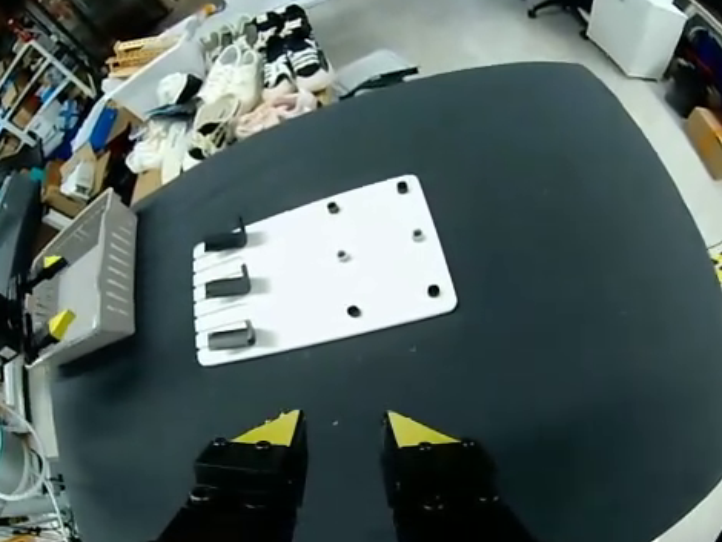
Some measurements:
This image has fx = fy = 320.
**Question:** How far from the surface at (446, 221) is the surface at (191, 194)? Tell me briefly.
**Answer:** About 14.8 in apart.

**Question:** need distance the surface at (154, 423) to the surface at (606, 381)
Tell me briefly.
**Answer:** Best guess: 21.7 in.

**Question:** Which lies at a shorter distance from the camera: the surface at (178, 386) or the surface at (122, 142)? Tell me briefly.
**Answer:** It looks like the surface at (178, 386) is nearer.

